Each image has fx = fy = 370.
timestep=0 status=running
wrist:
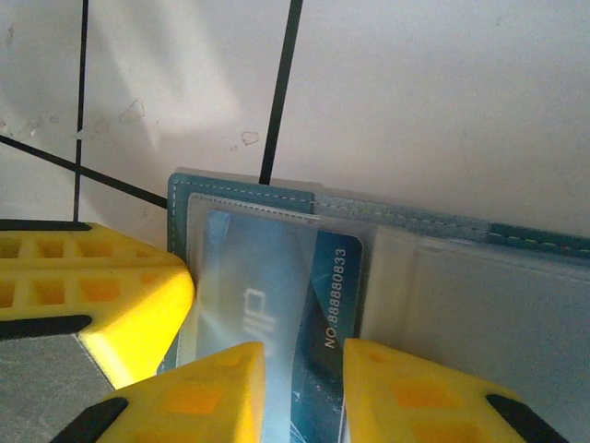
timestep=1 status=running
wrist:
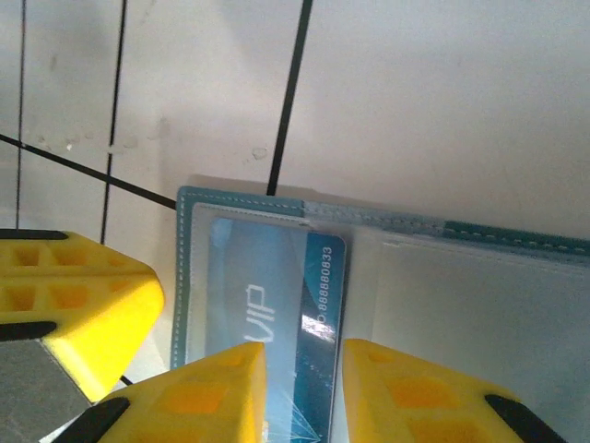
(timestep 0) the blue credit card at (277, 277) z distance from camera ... 4.1 inches
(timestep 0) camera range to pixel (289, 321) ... 4.1 inches
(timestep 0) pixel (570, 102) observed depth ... 2.8 inches
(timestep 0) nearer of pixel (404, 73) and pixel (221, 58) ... pixel (404, 73)
